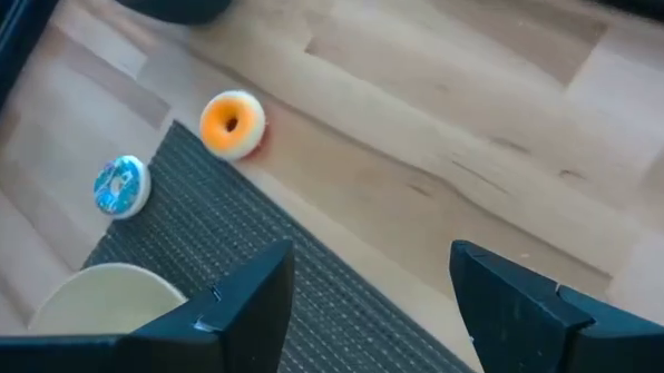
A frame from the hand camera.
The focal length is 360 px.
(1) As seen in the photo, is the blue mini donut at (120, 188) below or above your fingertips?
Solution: above
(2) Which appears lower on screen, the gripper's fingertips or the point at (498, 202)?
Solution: the gripper's fingertips
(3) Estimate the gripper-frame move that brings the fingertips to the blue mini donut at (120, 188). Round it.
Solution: left by 19cm; down by 3cm; forward by 17cm
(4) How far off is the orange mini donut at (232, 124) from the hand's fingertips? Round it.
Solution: 19cm
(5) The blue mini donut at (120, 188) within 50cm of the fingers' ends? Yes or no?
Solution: yes
